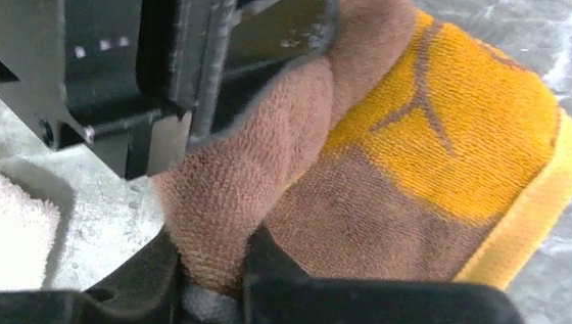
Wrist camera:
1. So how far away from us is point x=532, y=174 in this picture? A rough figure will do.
16 centimetres.
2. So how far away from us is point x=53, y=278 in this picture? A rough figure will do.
18 centimetres.
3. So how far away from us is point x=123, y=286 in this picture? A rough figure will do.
8 centimetres.
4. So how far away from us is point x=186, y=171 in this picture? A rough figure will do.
10 centimetres.
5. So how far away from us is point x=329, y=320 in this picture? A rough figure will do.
3 centimetres.
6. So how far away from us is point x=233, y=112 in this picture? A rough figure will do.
9 centimetres.
